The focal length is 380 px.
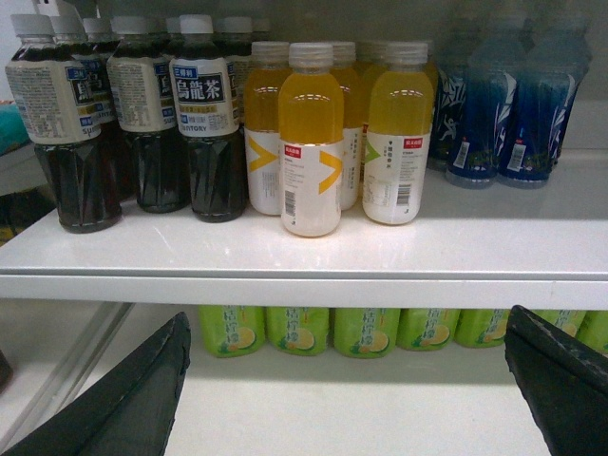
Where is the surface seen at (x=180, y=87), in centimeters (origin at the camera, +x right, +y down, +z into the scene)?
(-12.6, -14.4, 36.3)

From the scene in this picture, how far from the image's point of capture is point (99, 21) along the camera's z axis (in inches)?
16.95

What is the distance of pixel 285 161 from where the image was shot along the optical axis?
1.202 ft

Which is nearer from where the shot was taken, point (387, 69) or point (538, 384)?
point (538, 384)

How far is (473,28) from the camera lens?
54.1cm

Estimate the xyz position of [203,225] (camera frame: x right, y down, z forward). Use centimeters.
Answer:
(-12.1, -1.3, 42.9)

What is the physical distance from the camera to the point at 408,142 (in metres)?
0.376

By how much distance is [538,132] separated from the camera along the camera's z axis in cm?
49.3

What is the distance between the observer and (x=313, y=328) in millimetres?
558

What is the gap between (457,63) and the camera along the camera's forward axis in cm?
53.2

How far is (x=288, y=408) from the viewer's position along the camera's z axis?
513 mm

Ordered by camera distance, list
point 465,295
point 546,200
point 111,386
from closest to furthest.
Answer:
point 111,386 → point 465,295 → point 546,200

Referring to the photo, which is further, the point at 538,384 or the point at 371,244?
the point at 371,244

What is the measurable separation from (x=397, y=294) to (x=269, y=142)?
0.660ft

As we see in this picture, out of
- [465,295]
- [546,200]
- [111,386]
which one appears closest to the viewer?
[111,386]

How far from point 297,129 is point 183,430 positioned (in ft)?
1.321

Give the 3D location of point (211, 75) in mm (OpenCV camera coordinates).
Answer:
(-94, -154, 358)

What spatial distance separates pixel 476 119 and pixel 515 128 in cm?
6.1

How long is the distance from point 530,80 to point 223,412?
1.931 ft

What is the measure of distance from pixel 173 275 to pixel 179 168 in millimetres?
144

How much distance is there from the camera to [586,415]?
0.072 meters

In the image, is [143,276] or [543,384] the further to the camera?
[143,276]

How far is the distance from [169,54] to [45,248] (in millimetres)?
237
